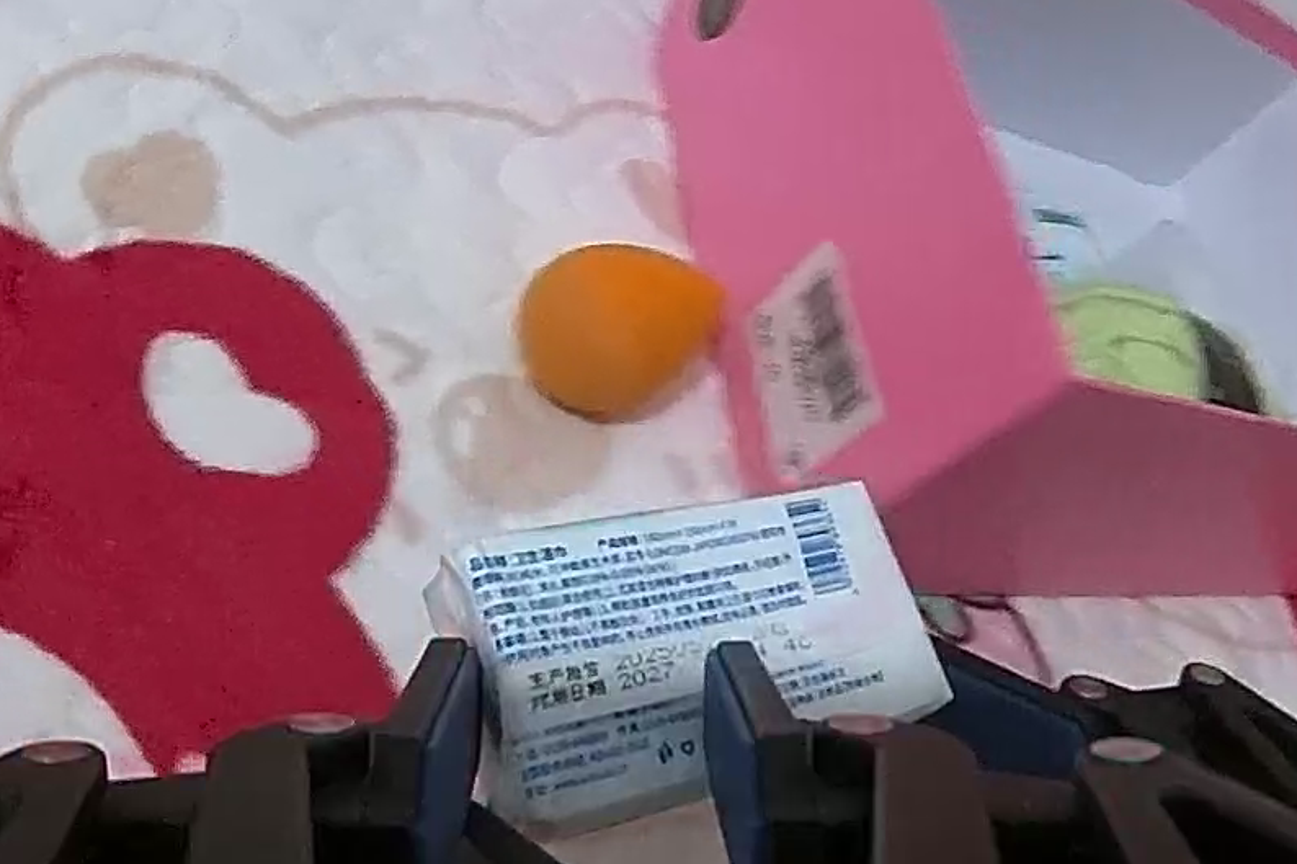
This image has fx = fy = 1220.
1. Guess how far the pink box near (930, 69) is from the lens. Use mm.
269 mm
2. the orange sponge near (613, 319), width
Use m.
0.044 m
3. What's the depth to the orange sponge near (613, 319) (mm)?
295 mm
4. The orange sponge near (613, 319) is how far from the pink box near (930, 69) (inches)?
3.8 in
